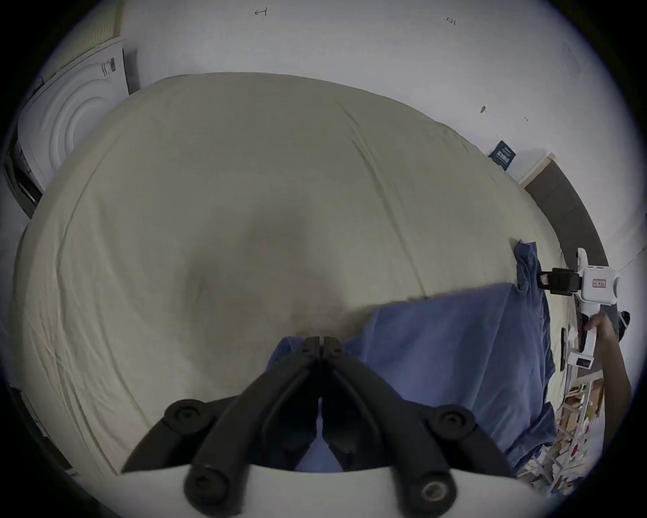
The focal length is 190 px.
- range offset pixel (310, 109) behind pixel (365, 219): 10.2 centimeters
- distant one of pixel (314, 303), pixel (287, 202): pixel (287, 202)
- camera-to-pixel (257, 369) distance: 11.1 centimeters
